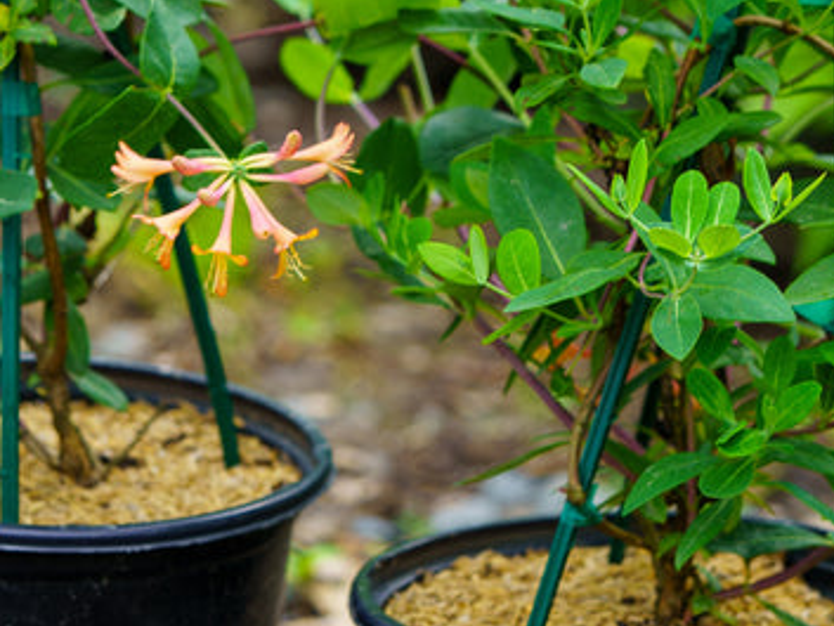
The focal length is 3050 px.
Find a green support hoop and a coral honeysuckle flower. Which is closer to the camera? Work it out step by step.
Green support hoop: at (830, 313), depth: about 125.5 cm
Coral honeysuckle flower: at (230, 190), depth: about 110.7 cm
Depths: 110.7 < 125.5
Answer: coral honeysuckle flower
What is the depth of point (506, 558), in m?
1.42
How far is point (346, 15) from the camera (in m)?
1.36
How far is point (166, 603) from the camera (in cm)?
135.6
